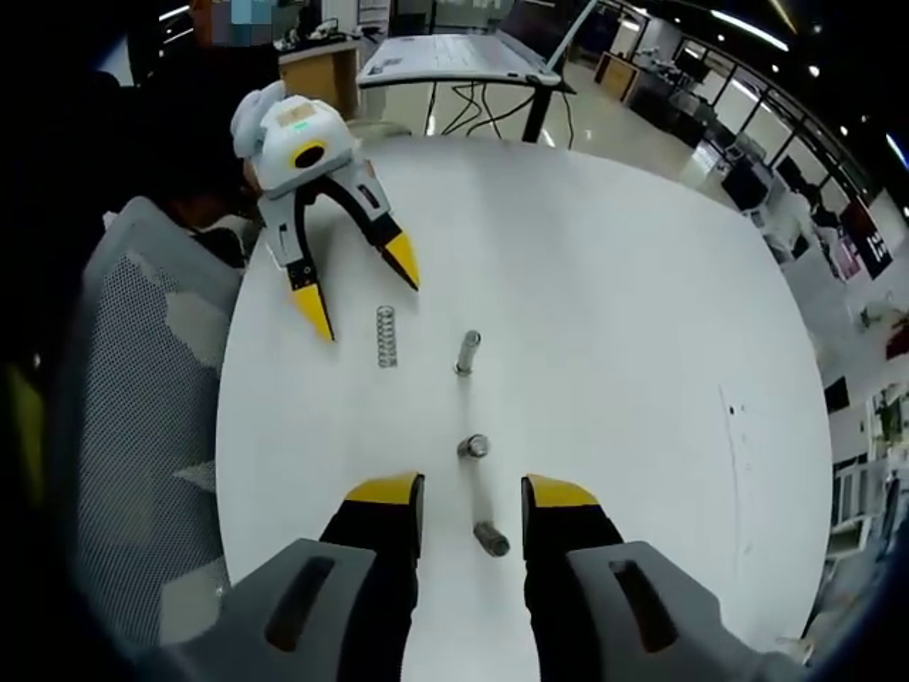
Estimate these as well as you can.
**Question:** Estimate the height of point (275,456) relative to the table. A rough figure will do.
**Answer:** 0 mm

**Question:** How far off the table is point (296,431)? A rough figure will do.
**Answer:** 0 mm

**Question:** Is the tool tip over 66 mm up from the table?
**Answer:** yes

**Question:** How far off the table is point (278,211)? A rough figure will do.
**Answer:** 96 mm

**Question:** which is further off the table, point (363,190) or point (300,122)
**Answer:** point (300,122)

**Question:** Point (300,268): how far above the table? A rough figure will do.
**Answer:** 66 mm

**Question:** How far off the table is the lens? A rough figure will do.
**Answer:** 240 mm

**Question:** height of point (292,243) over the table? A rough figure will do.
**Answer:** 78 mm

